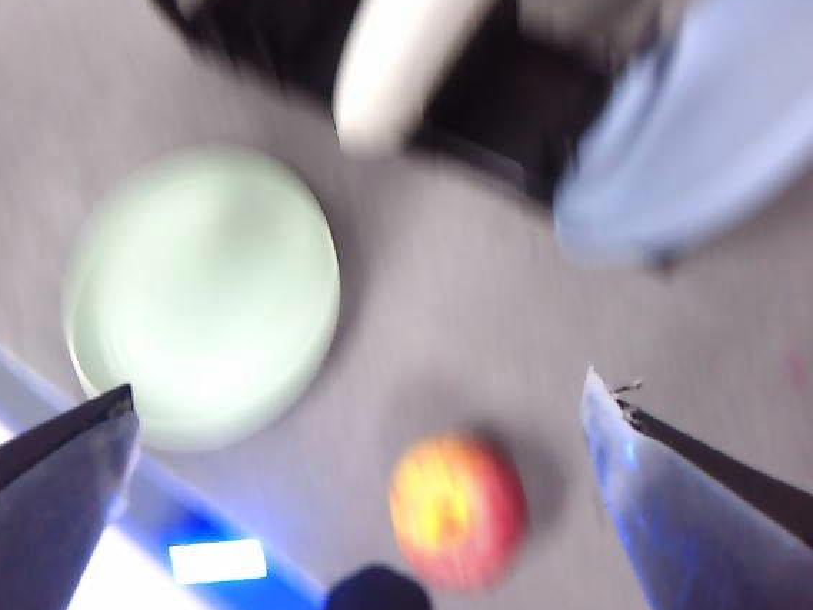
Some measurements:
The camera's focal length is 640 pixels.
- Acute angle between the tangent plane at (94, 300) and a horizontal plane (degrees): 26
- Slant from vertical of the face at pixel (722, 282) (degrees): 90
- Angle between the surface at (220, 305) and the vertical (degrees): 86
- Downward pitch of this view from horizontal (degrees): 73
